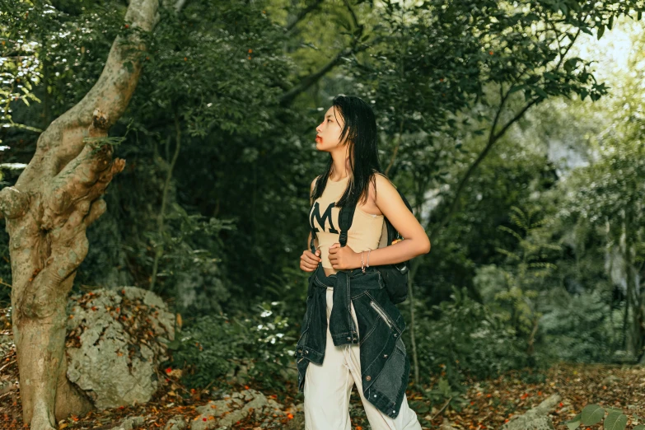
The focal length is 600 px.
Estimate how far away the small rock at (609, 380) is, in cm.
630.9
